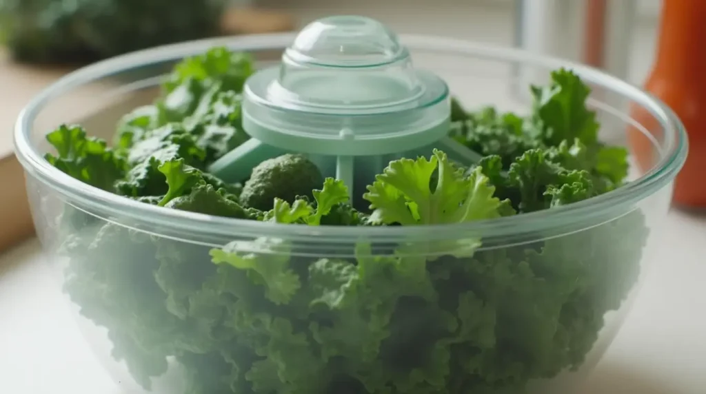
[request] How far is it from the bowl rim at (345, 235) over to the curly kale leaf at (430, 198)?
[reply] 47mm.
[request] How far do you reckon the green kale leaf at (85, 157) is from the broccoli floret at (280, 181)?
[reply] 99mm.
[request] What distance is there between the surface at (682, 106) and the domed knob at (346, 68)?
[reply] 206mm.
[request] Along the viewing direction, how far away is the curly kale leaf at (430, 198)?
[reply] 490mm.
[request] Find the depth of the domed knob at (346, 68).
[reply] 574mm.
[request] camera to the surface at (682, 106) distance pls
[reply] 691mm.
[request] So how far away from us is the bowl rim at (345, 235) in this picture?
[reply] 457mm.
